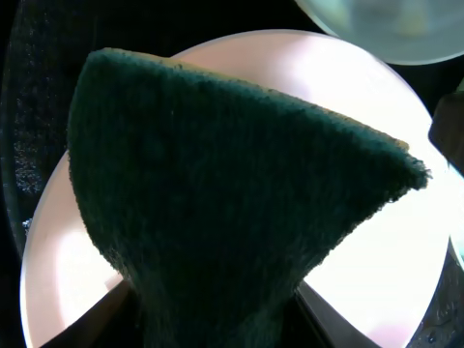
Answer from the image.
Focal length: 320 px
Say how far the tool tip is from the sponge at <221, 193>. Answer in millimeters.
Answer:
47 mm
